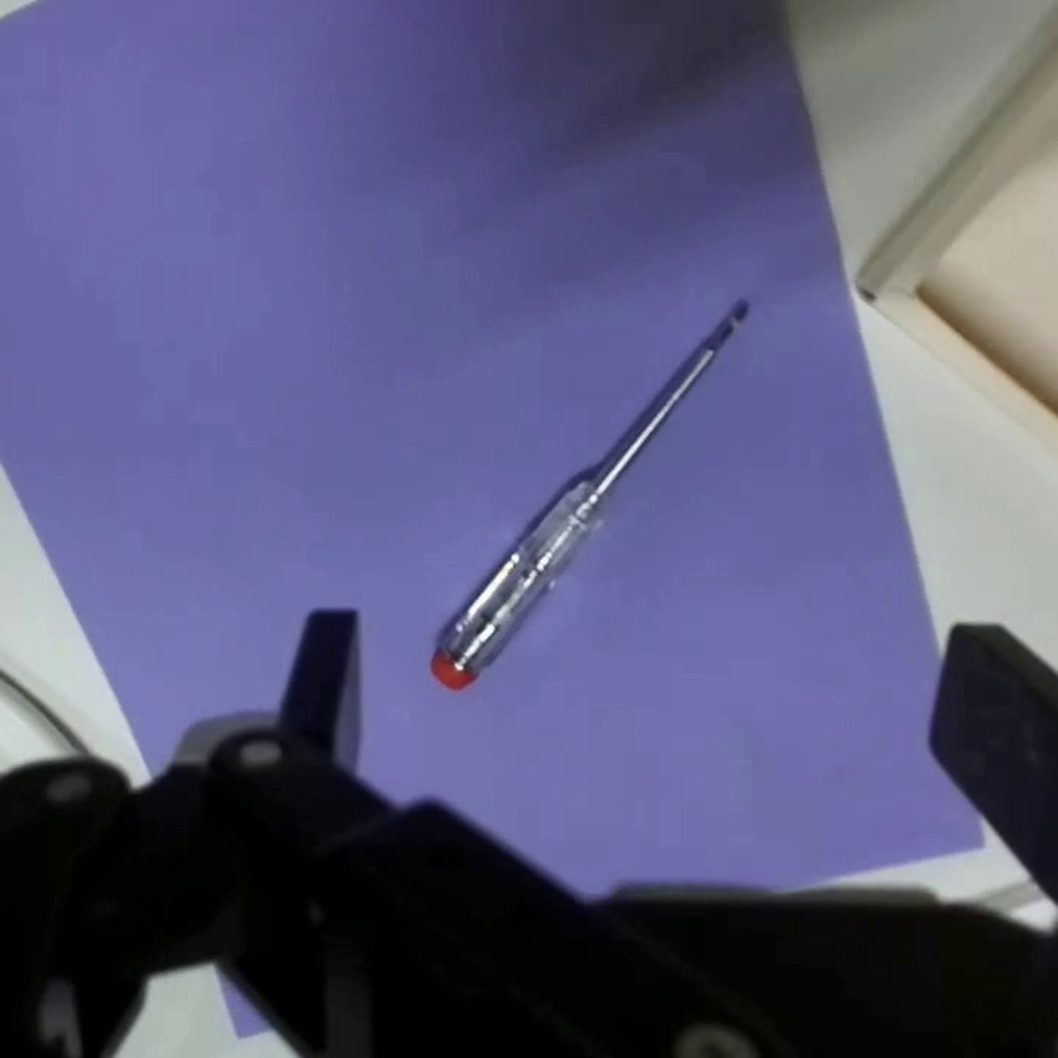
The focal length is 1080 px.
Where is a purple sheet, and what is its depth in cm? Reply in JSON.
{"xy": [332, 244], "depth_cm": 30.8}
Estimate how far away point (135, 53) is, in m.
0.298
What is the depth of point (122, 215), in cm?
31.3
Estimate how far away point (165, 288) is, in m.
0.319
